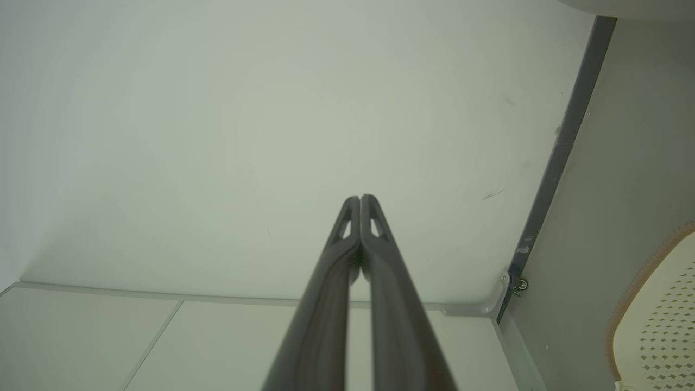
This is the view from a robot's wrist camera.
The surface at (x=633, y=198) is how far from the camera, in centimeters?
52.0
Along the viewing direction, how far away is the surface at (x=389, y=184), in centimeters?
78.0
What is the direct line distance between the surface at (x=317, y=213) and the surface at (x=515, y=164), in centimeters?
58.3
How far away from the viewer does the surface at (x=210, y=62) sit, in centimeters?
60.8
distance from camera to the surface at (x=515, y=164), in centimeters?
72.1
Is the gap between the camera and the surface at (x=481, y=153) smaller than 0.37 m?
No.
